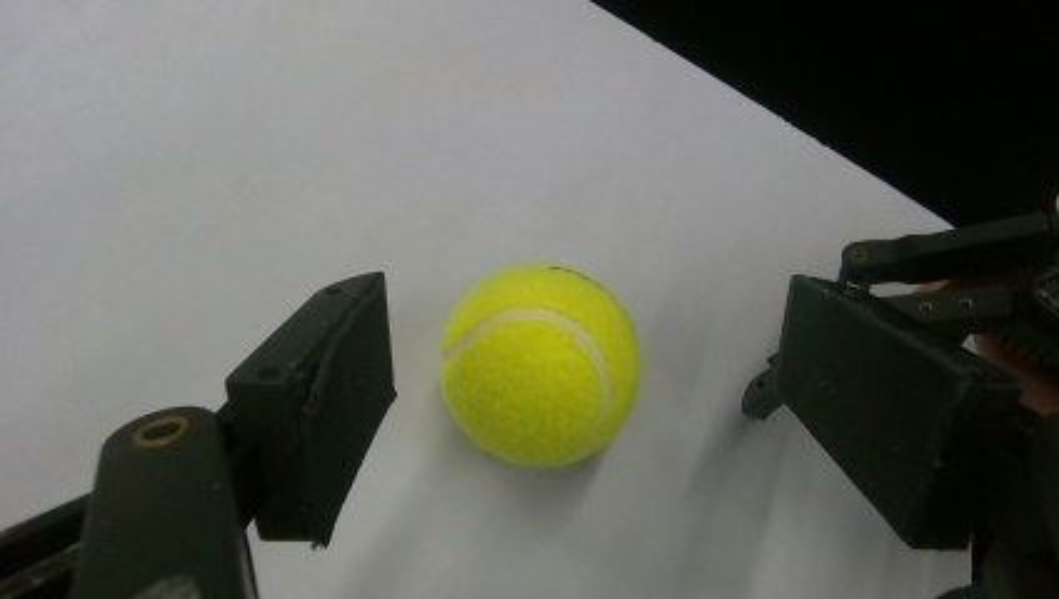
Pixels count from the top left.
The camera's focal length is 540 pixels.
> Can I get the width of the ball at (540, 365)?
2.4 inches or so.
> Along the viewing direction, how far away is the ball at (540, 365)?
6.1 inches.
